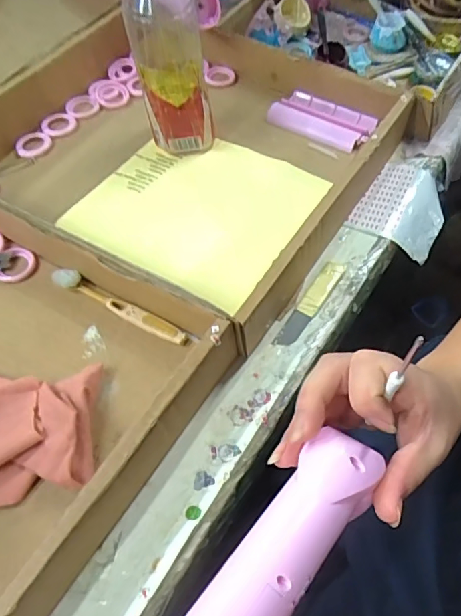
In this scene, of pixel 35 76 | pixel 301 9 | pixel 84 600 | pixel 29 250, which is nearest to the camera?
pixel 84 600

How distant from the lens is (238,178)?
55.8 centimetres

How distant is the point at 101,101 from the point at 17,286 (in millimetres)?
263

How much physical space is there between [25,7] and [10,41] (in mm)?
70

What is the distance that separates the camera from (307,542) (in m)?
0.218

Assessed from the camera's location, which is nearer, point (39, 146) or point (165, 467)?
point (165, 467)

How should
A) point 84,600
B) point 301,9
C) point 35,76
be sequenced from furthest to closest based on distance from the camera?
1. point 301,9
2. point 35,76
3. point 84,600

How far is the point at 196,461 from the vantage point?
14.99 inches

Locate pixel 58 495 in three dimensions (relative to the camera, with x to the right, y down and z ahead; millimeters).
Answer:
(-116, 135, 366)

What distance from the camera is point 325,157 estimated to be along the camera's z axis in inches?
21.78

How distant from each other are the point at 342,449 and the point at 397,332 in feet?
2.914

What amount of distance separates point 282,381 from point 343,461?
0.176 meters

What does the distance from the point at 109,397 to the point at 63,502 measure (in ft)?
0.283

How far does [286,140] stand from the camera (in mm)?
578

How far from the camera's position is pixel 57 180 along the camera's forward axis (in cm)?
56.4

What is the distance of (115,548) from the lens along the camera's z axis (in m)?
0.355

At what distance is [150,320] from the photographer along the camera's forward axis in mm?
442

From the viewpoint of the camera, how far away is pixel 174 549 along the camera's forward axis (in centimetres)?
34.7

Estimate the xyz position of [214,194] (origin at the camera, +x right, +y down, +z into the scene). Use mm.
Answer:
(-9, -118, 553)

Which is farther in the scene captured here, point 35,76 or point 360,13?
point 360,13

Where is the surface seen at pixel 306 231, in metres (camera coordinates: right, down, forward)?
(0.071, -0.064, 0.427)

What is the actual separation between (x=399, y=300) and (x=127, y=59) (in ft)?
2.274
